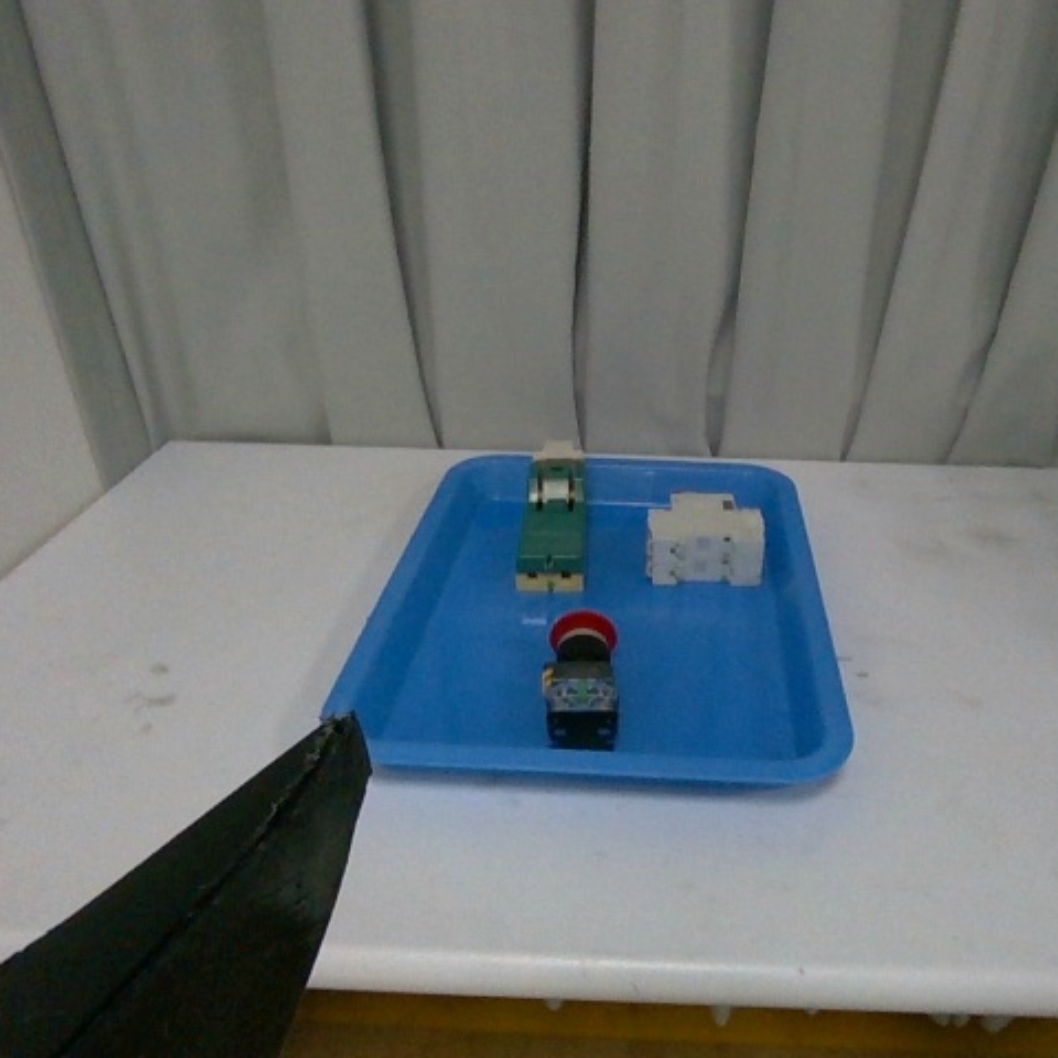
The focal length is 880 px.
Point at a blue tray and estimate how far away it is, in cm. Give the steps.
Position in the image: (728, 671)
Edge pixels: (376, 607), (827, 628)
Size in pixels = √((827 - 376)² + (628 - 607)²) = 451 px
Real size ≈ 26.2 cm
Distance from the camera = focal length · real size / size in pixels = 880 · 26.2 / 451 = 51.1 cm
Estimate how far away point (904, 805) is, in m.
0.434
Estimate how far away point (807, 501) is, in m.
0.708
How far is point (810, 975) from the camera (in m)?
0.358
